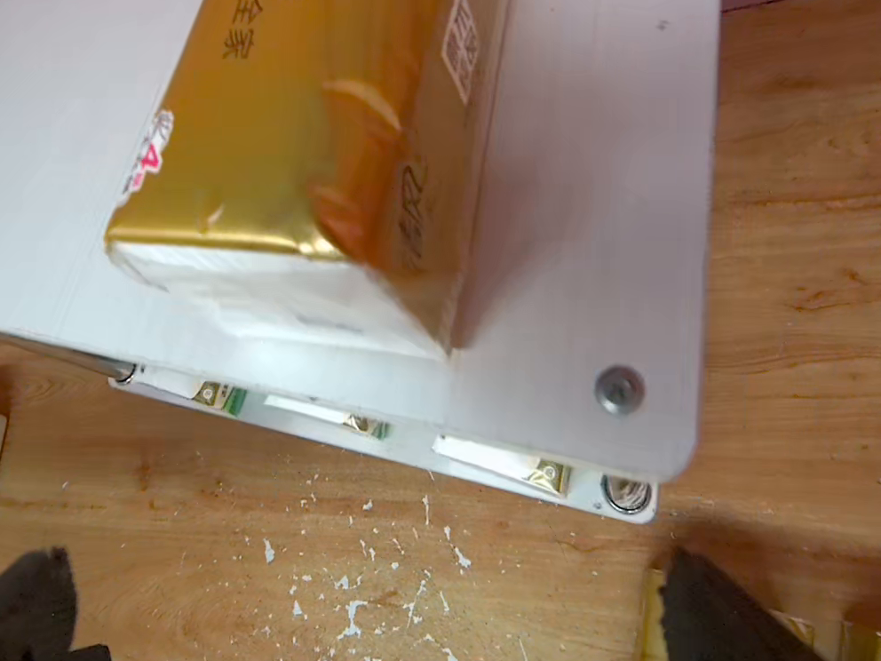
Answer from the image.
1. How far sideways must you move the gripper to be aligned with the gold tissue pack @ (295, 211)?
Left: 1.9 centimetres
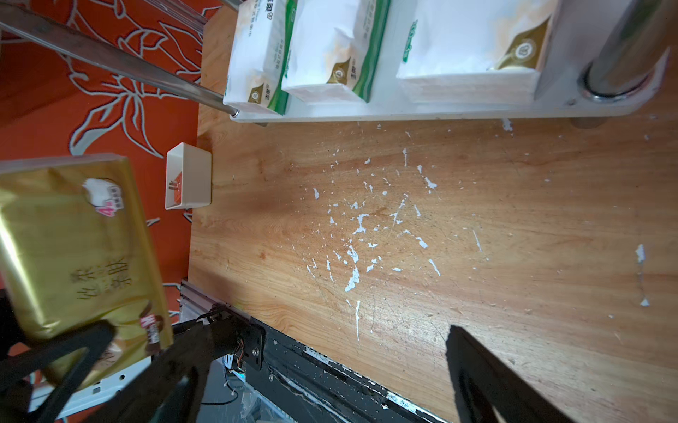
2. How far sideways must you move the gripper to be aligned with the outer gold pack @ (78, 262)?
Left: 17.6 centimetres
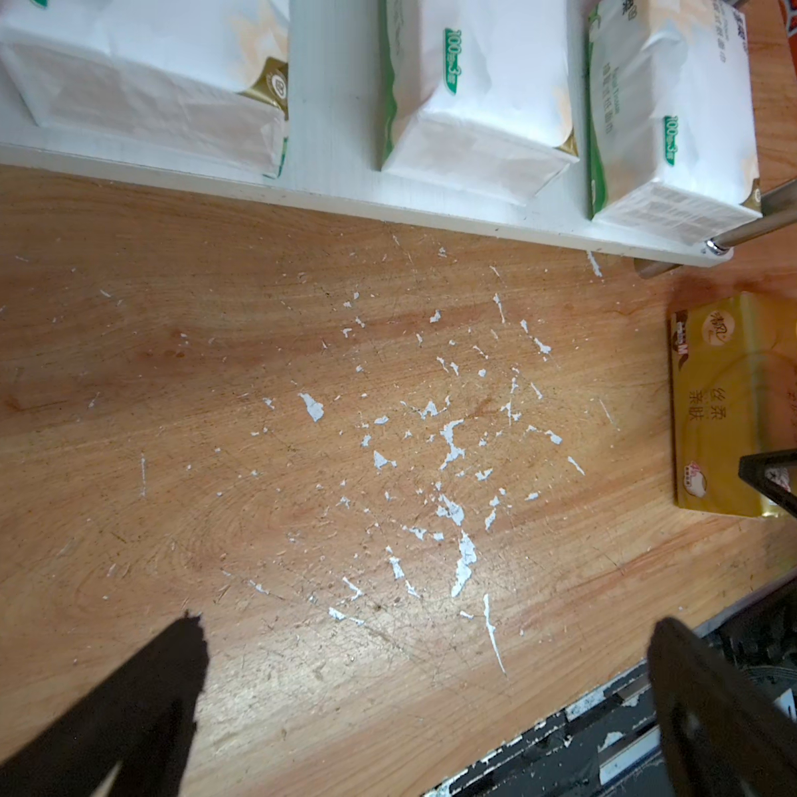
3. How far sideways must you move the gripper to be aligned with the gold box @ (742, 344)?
Right: 24.1 centimetres
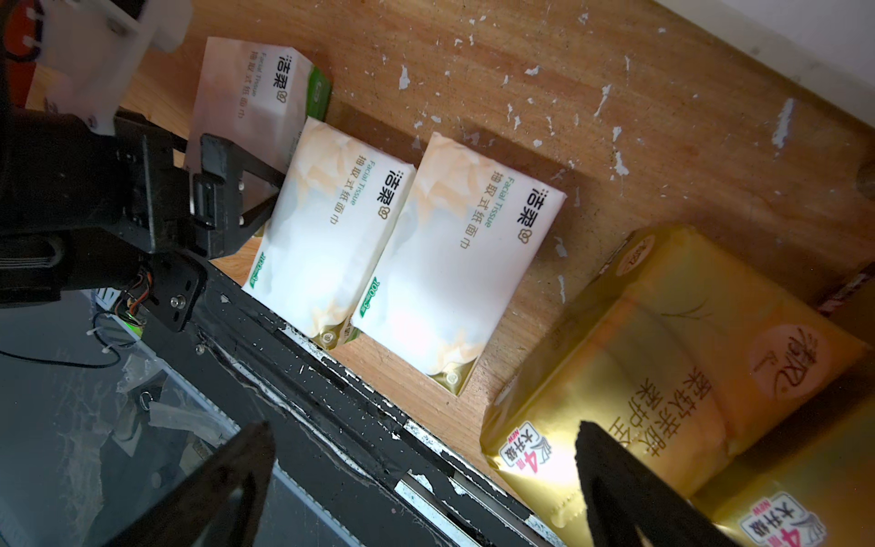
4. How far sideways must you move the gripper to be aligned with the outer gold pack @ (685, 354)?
Right: 11.6 centimetres
